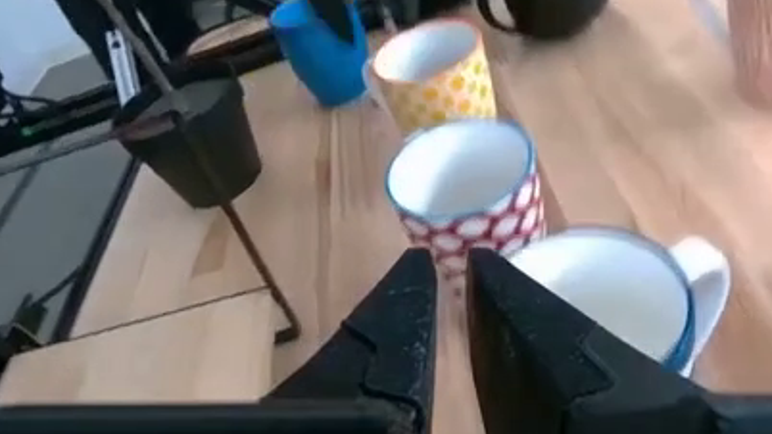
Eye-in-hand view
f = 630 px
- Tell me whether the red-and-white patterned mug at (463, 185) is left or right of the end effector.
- Right.
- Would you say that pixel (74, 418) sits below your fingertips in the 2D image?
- Yes.
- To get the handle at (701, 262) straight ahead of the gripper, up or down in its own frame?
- Down.
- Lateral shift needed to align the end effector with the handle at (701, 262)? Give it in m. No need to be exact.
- 0.12 metres to the right.
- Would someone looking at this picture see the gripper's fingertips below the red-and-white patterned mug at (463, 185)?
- Yes.
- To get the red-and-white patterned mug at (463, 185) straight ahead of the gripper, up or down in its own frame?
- Down.
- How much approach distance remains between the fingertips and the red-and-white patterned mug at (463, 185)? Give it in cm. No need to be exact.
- Around 26 centimetres.
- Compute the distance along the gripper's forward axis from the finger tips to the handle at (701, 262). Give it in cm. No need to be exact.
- Around 14 centimetres.
